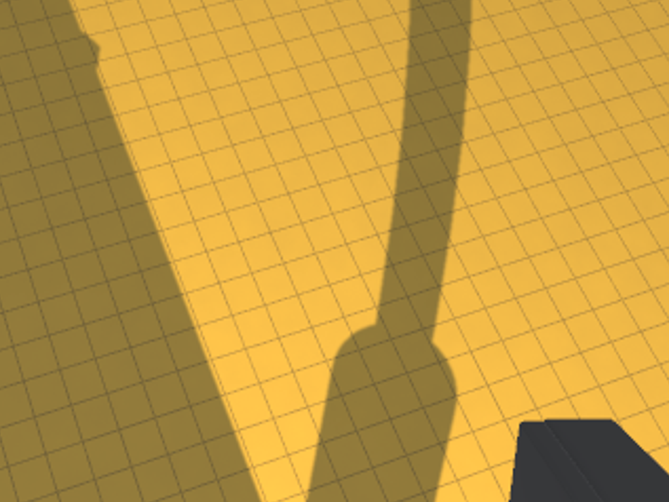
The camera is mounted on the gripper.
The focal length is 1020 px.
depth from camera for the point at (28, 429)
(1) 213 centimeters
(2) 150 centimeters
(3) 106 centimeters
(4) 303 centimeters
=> (3)
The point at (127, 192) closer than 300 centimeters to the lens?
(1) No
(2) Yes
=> (2)
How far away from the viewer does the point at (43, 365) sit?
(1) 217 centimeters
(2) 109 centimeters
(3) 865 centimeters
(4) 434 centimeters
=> (2)
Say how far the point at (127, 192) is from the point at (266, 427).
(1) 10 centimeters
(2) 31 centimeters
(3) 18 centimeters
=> (2)
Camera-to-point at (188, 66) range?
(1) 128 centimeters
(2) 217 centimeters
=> (1)
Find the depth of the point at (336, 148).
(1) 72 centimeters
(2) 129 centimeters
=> (2)
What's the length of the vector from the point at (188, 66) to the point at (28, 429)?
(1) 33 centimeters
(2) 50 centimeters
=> (2)
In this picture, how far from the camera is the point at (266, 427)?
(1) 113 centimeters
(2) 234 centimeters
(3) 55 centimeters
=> (1)
